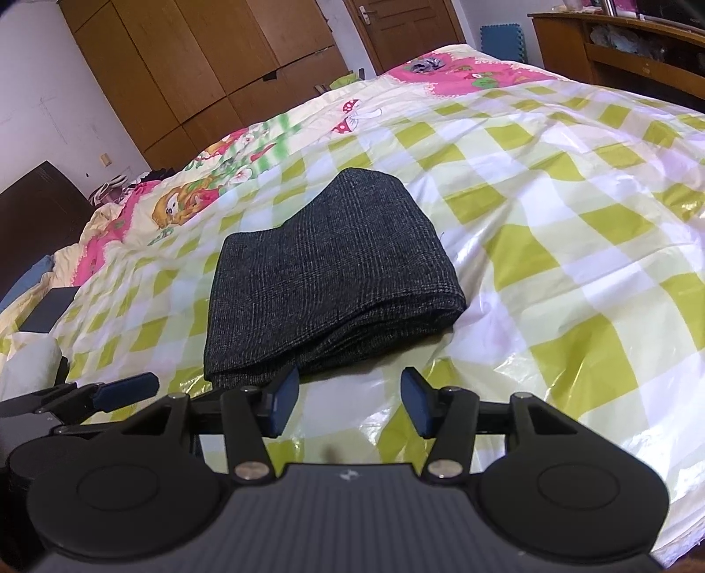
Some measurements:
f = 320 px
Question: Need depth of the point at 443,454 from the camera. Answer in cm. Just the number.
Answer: 6.2

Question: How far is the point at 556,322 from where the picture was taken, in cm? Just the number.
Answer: 16.8

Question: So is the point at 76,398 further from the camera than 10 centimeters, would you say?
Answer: yes

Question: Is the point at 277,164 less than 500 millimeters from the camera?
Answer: no

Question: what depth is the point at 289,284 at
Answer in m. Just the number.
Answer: 0.295

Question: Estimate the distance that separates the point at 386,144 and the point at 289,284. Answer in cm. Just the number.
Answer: 31.8

